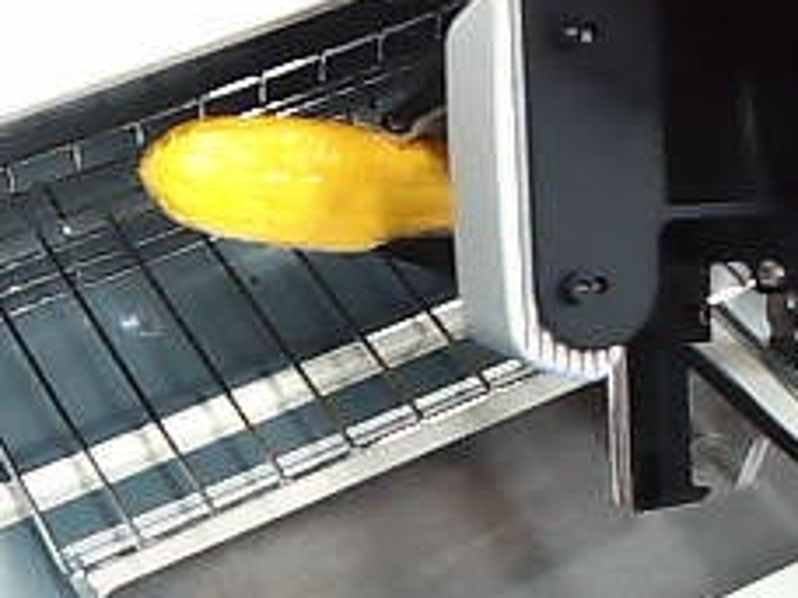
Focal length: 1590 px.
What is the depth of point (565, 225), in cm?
27.8
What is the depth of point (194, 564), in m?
0.524
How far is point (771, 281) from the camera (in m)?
0.322
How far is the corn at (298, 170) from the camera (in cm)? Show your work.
Actual size ≈ 2.8 cm
Endpoints: (292, 247), (303, 122)
Apparent size = √((303 - 292)² + (247 - 122)²) = 125 px
Depth = focal length · actual size / apparent size = 1590 · 2.8 / 125 = 35.6 cm
